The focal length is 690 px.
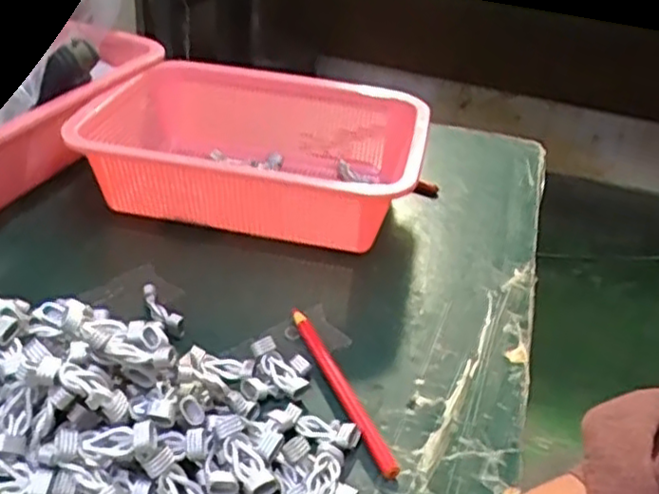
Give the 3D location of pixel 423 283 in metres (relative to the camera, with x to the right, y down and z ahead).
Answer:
(0.069, 0.027, 0.509)

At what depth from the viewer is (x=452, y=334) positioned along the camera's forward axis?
464mm

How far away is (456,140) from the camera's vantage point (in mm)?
719

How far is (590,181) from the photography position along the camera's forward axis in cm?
215.4

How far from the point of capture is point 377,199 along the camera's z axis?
477 mm

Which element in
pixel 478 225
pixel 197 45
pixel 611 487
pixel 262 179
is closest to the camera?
pixel 611 487

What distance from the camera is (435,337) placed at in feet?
1.508

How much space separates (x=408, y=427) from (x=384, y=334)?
0.079 meters

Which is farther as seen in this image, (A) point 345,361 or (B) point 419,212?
(B) point 419,212

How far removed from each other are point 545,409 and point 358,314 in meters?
1.122

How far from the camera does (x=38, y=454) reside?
12.77 inches

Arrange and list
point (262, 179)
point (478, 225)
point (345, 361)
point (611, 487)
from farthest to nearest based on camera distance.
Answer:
point (478, 225), point (262, 179), point (345, 361), point (611, 487)

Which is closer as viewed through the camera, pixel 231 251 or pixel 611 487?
pixel 611 487

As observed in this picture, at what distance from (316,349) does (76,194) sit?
0.257 meters

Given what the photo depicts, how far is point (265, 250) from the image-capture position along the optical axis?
1.727 ft

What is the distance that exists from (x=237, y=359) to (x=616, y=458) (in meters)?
0.226

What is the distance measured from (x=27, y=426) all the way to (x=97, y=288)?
159 mm

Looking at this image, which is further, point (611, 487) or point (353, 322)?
point (353, 322)

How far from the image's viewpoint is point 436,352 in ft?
1.469

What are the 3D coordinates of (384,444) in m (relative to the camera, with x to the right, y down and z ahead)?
(0.029, 0.106, 0.373)

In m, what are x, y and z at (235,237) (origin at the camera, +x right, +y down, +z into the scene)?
(-0.073, -0.008, 0.536)

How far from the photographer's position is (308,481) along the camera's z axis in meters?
0.342

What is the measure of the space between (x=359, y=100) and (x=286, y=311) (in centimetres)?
23.8
